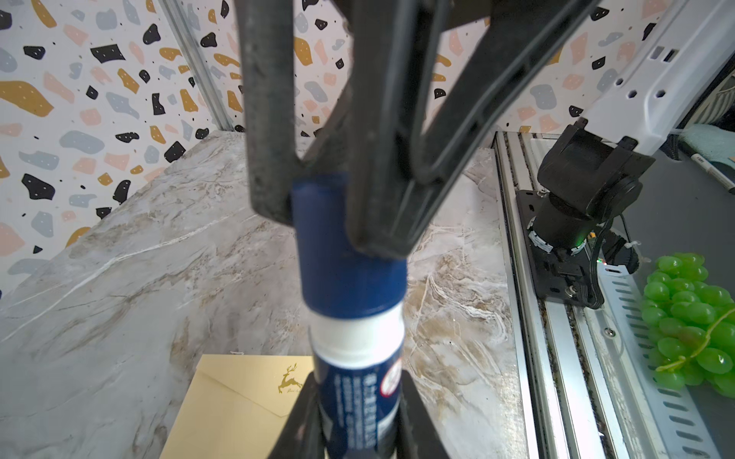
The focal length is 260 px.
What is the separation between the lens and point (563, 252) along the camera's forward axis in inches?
13.48

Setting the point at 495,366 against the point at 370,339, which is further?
the point at 495,366

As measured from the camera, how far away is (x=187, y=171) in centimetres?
57.1

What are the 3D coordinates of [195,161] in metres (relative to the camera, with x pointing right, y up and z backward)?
(-0.386, 0.174, -0.595)

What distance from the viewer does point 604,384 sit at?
0.26 m

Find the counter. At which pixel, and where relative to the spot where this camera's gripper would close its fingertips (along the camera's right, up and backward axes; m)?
(138, 259), offset (-0.356, 0.026, -0.316)

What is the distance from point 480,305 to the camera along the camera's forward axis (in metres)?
0.32

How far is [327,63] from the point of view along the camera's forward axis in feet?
1.91

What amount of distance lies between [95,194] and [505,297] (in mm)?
725

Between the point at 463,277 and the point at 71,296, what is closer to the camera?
the point at 463,277

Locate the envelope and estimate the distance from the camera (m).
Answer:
[230, 410], 0.264 m

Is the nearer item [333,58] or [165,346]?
[165,346]

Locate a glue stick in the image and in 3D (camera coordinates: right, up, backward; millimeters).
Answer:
[358,381], at (-1, -29, -58)

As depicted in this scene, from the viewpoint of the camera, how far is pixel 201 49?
24.46 inches

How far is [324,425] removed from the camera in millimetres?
66

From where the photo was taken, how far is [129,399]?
27.7 centimetres

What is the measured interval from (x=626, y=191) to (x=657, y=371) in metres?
0.16

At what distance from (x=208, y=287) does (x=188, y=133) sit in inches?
18.95

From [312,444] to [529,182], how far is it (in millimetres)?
530

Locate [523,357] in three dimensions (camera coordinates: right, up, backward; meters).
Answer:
(0.175, -0.117, -0.280)
